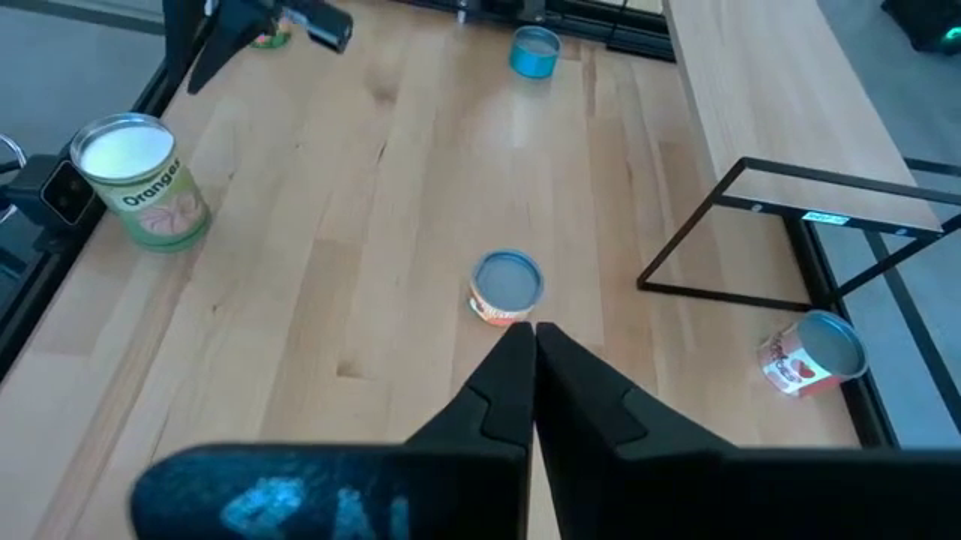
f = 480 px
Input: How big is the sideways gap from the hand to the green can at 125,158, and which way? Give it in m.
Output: 0.275m to the left
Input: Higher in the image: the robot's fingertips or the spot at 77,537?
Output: the robot's fingertips
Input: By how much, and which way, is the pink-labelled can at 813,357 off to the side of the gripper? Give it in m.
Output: 0.283m to the right
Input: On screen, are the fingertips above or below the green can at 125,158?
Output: below
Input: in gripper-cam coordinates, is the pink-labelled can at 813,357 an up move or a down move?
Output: down
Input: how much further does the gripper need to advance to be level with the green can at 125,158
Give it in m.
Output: 0.266m
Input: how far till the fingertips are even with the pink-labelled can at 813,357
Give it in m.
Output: 0.267m
